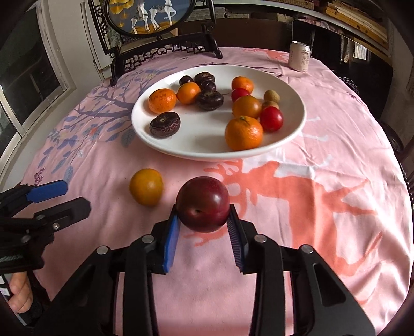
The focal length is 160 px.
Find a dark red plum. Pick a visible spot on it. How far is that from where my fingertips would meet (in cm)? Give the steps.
Where the fingertips would meet: pixel (206, 213), depth ~ 12.9 cm
Dark red plum: pixel (203, 204), depth ~ 9.7 cm
Forward = object depth - fingertip depth = 9.7 - 12.9 = -3.2 cm
Right of the fingertips ~ -0.2 cm
Down from the fingertips ~ -1.4 cm
Distance = sqrt(forward**2 + right**2 + down**2) = sqrt((-3.2)**2 + (-0.2)**2 + (-1.4)**2) = 3.5 cm
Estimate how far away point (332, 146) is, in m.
0.169
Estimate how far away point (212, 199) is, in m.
0.098
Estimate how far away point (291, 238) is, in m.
0.119
